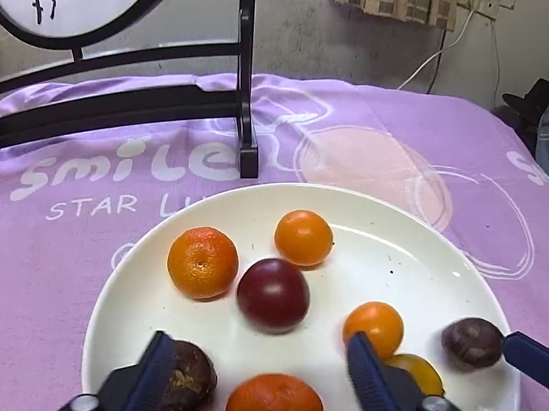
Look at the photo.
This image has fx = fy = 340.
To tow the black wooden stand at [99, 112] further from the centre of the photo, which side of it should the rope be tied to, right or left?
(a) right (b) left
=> b
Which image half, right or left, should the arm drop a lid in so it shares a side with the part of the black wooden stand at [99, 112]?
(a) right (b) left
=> b
